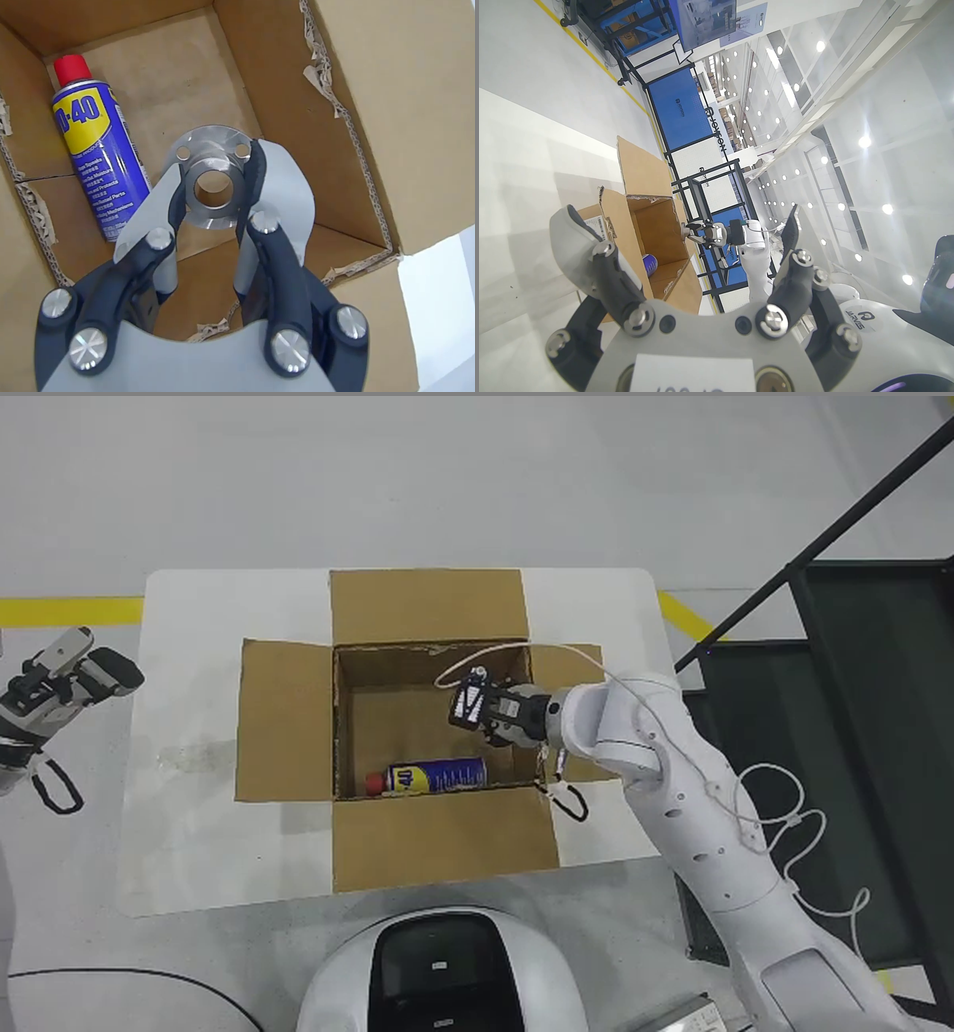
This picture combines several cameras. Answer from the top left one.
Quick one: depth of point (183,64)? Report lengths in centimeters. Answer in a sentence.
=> The camera is 30.5 centimetres from point (183,64).
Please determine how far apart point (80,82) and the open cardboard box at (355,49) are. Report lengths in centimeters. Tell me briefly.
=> Roughly 23.7 centimetres.
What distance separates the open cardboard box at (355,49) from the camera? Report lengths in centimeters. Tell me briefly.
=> Looks like 18.7 centimetres.
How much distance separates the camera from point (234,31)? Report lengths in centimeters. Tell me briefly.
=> 28.6 centimetres, roughly.
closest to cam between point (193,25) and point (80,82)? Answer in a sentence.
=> The closer one is point (80,82).
